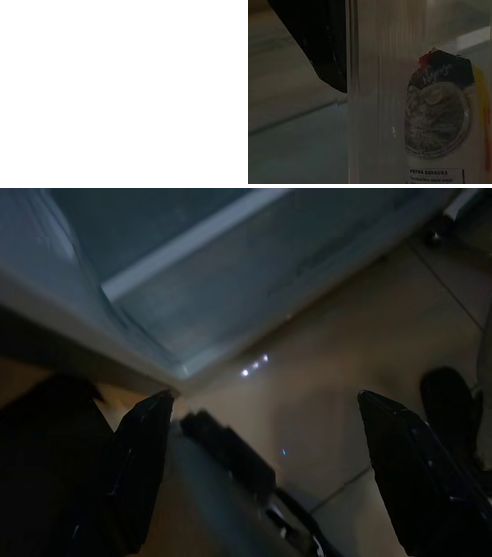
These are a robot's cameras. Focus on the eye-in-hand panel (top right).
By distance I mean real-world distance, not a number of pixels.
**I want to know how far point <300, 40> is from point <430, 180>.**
about 5.2 cm

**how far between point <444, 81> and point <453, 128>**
about 1.2 cm

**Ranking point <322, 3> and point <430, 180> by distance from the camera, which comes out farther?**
point <430, 180>

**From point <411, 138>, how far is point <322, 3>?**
about 4.7 cm

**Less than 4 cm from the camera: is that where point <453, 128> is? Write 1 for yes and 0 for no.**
0

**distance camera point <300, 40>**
about 8.9 cm

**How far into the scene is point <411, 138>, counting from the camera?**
about 10.6 cm

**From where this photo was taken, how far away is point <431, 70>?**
about 9.8 cm

